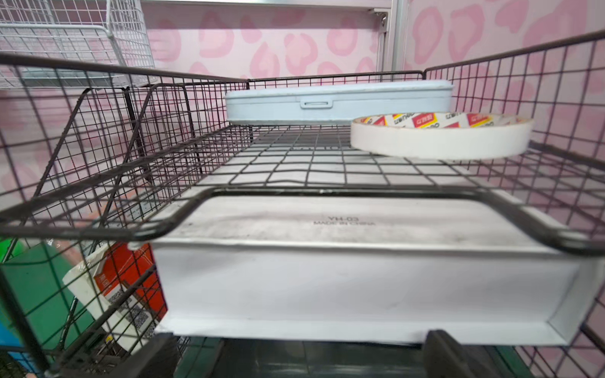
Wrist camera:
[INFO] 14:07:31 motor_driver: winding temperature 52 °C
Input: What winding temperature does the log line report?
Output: The log line reports a winding temperature of 52 °C.
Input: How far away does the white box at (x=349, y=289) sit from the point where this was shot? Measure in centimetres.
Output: 10.4 cm.
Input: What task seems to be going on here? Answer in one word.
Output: Organizing
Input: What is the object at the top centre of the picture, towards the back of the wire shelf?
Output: It is a flat, pale blue case with a small latch on its front.
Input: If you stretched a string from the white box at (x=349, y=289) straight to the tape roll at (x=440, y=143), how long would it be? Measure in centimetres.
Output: They're about 11.3 cm apart.
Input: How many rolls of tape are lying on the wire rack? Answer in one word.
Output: One
